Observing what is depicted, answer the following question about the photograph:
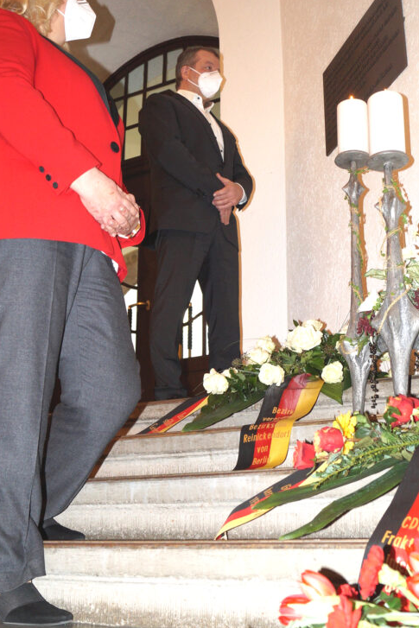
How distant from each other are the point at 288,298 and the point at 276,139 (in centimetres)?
93

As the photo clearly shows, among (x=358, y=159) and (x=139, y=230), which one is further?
(x=358, y=159)

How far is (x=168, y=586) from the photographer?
126 centimetres

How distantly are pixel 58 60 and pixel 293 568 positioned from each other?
1.12 metres

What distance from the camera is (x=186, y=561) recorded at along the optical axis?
4.12 feet

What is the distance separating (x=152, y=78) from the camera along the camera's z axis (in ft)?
17.5

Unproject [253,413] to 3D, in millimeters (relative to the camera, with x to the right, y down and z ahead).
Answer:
(131, 294, 2185)

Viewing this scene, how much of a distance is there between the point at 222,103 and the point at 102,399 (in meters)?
3.19

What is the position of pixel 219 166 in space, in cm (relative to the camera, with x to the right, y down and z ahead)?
(4, -64, 325)

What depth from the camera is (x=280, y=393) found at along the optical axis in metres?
2.02

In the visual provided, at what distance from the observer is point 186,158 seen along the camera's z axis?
3070 mm

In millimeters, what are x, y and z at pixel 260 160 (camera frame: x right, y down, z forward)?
(278, -838, 4103)

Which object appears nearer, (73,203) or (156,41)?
(73,203)

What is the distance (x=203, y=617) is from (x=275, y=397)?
2.88ft

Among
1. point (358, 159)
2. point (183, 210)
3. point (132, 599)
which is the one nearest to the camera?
point (132, 599)

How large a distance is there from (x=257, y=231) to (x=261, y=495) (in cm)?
288

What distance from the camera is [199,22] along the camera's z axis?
16.9ft

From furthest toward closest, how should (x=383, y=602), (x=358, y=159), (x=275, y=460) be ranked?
1. (x=358, y=159)
2. (x=275, y=460)
3. (x=383, y=602)

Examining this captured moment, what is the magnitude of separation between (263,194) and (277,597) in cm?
310

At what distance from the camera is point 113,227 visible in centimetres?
145

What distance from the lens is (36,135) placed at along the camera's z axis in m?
1.37

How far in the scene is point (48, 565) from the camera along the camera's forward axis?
142 cm
